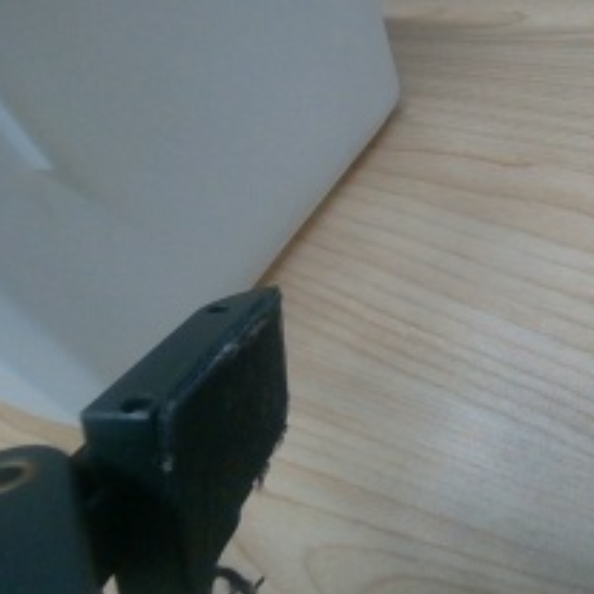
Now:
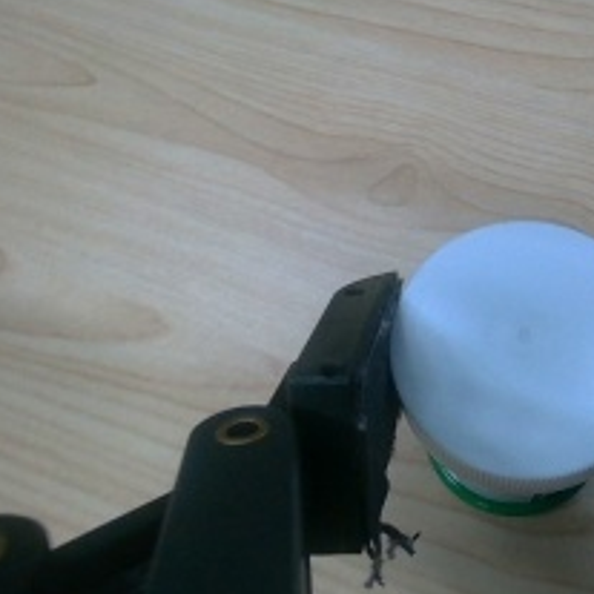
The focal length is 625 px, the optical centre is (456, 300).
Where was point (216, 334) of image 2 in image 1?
out of view
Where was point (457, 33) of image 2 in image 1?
out of view
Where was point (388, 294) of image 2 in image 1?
on the gripper
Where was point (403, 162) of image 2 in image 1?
out of view
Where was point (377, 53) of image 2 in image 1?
out of view
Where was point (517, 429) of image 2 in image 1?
out of view
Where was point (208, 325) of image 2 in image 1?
out of view
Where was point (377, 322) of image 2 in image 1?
on the gripper
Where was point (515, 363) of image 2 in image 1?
out of view
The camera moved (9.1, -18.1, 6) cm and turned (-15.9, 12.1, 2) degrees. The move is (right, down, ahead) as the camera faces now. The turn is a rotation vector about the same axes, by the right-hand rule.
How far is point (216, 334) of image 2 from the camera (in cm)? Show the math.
Match in image 1: out of view, so can't triangulate
Estimated depth ≈ 15.3 cm
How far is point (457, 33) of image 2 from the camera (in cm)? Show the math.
Match in image 1: out of view, so can't triangulate
Estimated depth ≈ 19.3 cm
